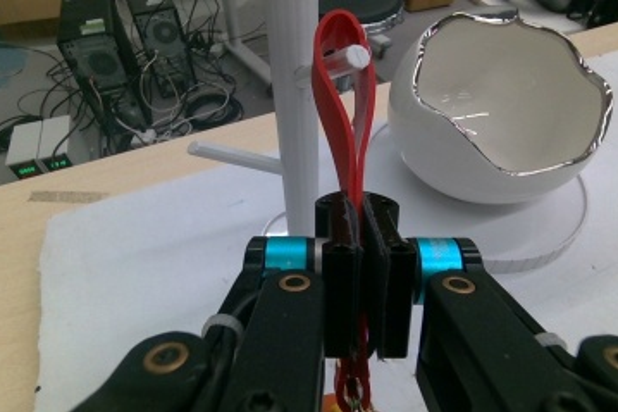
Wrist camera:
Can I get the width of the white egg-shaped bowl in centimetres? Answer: 12.7 cm
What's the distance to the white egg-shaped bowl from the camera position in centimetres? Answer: 28.6 cm
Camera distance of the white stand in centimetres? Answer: 16.1 cm
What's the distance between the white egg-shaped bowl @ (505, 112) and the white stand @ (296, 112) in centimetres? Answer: 20.1 cm
